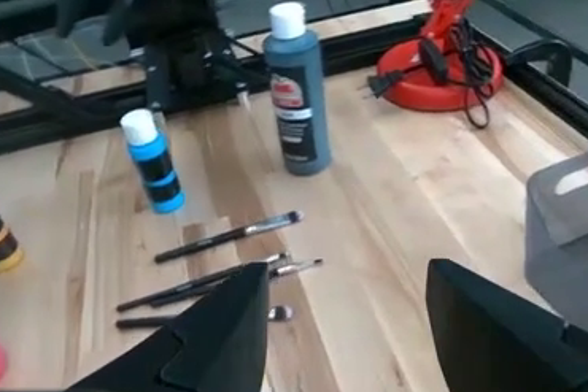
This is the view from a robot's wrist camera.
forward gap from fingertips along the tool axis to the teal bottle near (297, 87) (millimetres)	364
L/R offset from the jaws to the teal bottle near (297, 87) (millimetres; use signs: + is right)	-21
